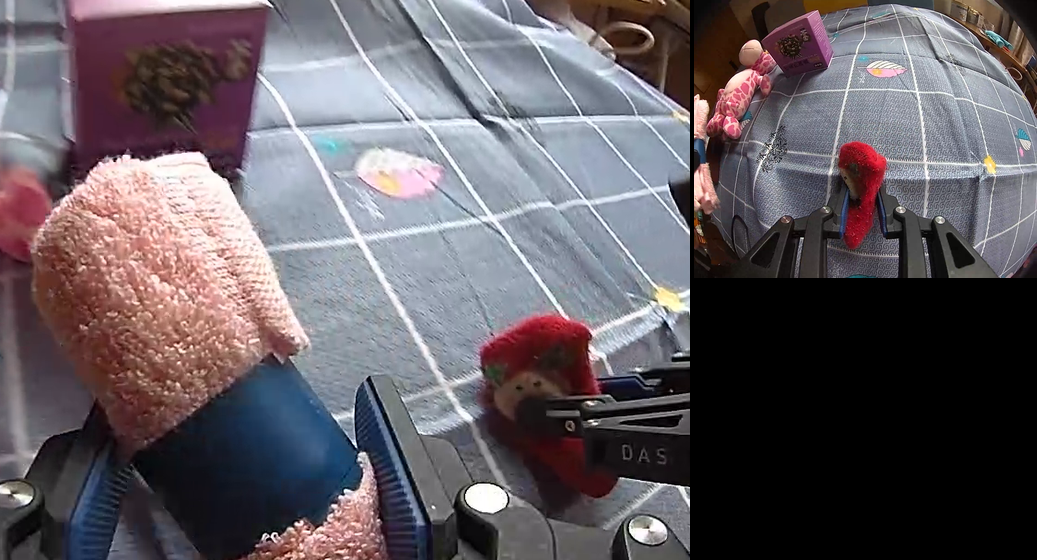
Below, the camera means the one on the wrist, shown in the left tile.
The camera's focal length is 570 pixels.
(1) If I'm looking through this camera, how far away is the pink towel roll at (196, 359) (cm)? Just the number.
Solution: 9.5
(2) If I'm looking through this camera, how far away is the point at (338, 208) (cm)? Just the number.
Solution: 34.9
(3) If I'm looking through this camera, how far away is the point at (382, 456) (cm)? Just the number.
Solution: 10.1
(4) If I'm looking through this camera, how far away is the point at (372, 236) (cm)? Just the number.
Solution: 34.0
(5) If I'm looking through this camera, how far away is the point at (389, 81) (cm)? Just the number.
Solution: 47.1
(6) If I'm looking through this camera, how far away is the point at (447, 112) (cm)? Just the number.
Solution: 45.8
